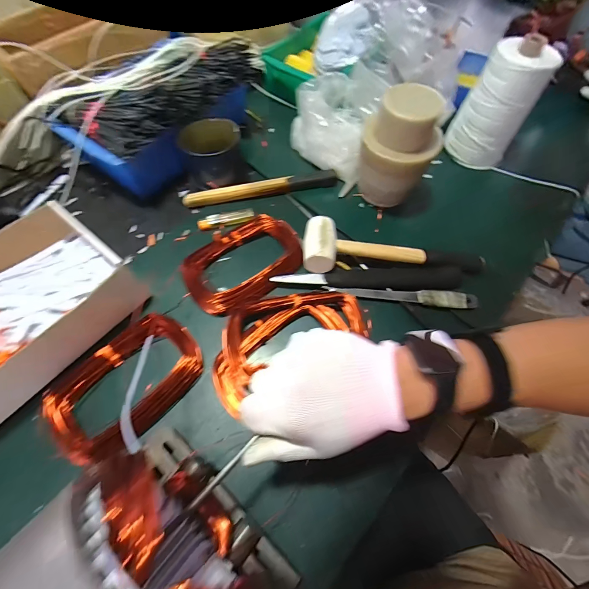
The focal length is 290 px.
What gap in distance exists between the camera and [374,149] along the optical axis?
0.42 m

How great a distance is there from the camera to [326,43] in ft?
1.87

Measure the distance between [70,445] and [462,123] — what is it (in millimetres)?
758

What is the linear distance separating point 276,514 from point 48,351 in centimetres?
32.0

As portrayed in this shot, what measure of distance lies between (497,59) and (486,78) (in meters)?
0.03

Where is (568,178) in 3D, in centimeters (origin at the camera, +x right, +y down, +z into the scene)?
(63.5, -26.8, 67.6)

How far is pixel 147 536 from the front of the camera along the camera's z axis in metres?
0.15

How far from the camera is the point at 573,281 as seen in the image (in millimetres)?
807

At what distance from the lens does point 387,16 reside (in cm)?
56.2

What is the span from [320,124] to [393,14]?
298 mm

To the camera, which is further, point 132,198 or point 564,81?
point 564,81

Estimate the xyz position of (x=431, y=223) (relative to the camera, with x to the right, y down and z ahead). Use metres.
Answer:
(0.209, -0.108, 0.445)

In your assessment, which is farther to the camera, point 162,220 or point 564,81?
point 564,81

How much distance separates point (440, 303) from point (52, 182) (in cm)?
68.4

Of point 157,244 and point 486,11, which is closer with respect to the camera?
point 157,244

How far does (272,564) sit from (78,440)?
0.796 ft

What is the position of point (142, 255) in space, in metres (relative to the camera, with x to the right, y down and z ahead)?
(-0.239, -0.062, 0.458)

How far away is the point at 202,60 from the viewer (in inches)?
18.92

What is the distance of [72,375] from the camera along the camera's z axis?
357mm

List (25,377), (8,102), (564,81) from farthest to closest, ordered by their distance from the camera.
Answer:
(564,81) > (8,102) > (25,377)

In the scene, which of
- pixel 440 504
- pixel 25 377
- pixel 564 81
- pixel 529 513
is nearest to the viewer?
pixel 25 377

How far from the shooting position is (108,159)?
17.02 inches

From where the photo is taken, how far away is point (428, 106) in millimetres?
389
